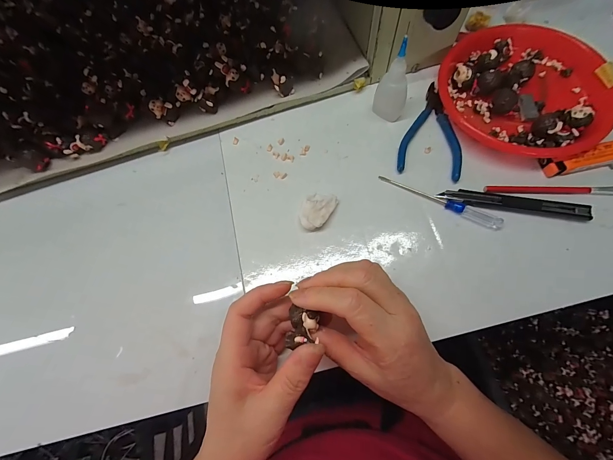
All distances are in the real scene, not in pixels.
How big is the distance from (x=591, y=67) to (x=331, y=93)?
0.935 feet

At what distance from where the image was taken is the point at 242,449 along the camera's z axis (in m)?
0.191

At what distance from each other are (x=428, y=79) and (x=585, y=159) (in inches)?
7.20

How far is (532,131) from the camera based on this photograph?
0.305 metres

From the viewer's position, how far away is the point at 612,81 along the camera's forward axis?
0.297 m

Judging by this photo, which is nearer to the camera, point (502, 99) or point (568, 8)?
point (502, 99)

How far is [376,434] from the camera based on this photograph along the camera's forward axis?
0.305 m

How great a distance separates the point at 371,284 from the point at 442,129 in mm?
225

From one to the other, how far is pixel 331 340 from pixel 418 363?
6.1cm

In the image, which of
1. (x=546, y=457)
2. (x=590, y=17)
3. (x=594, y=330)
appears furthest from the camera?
(x=594, y=330)

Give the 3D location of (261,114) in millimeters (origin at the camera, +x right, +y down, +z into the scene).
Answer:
(-54, -140, 345)

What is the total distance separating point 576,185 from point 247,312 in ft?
1.116

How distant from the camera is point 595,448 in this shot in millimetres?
573

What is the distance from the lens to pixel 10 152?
0.323 metres

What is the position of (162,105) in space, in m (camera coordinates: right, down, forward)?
(-0.164, -0.142, 0.326)

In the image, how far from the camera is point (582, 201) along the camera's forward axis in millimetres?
277

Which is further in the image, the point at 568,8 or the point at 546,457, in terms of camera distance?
the point at 568,8

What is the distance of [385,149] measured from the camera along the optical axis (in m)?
0.321

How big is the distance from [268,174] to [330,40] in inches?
7.24

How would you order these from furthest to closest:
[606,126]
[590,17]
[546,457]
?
[590,17]
[606,126]
[546,457]

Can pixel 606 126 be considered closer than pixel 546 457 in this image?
No

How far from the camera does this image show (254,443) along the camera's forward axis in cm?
19.0

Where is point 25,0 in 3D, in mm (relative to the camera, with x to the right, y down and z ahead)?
(-383, -312, 388)
